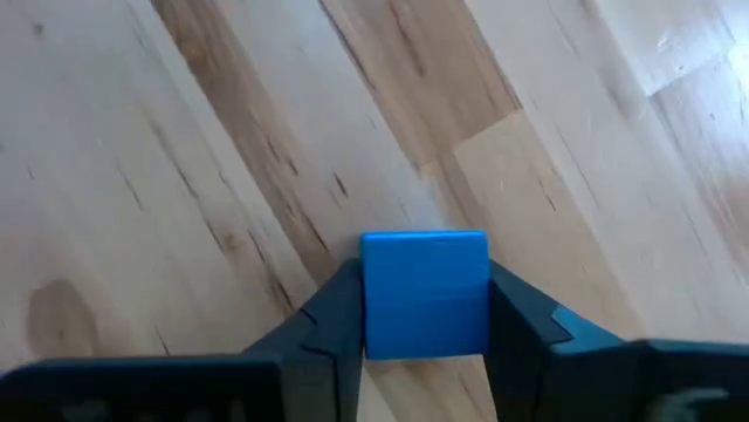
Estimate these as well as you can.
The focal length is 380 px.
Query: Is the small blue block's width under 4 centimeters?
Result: Yes.
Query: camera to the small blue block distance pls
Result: 9.1 centimeters.
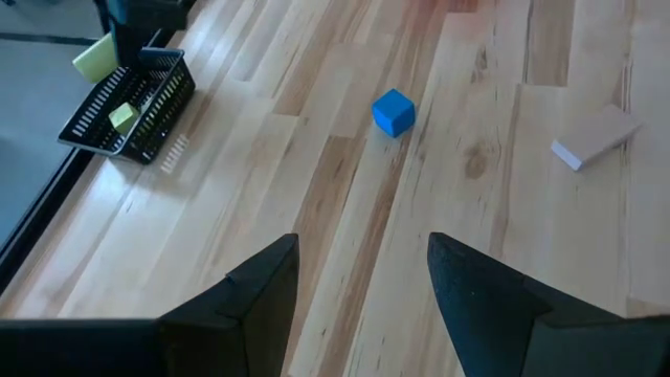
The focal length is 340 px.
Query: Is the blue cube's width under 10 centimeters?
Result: Yes.
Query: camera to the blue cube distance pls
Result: 32.7 centimeters.
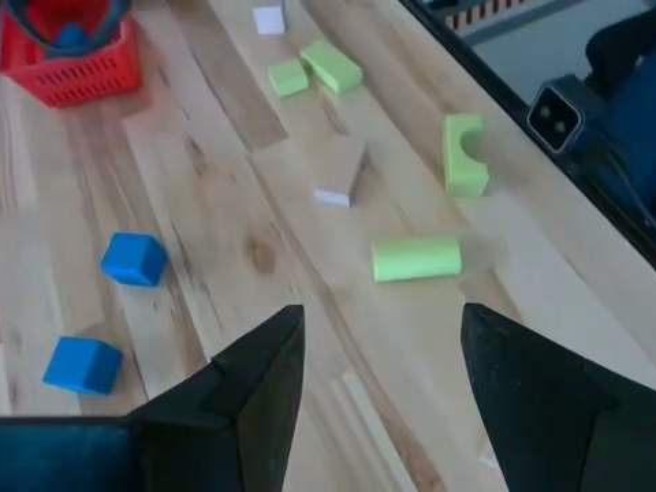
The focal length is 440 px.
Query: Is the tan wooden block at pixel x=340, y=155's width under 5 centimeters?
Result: Yes.
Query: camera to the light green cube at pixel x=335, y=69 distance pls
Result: 41.8 centimeters.
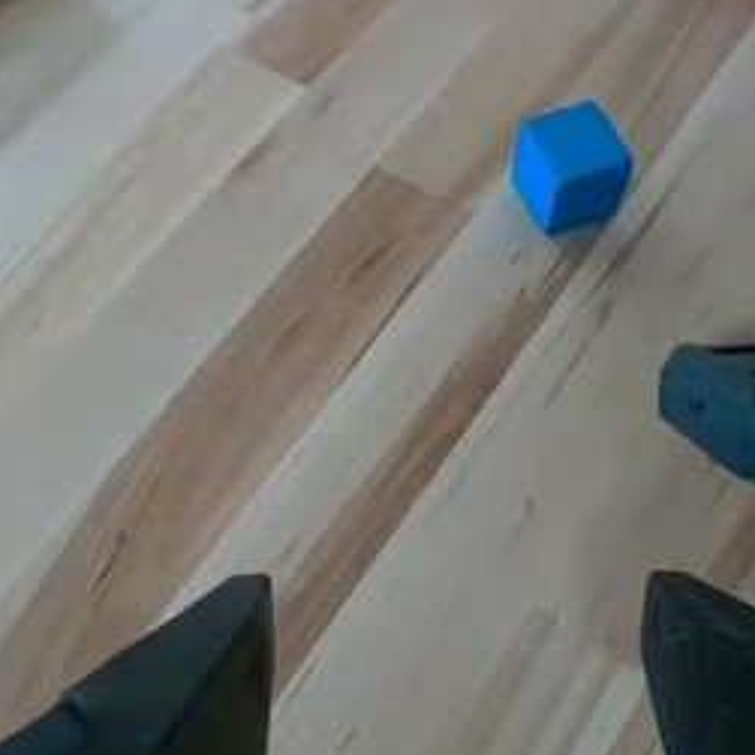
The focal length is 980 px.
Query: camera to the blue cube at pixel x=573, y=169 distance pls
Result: 33.4 centimeters.
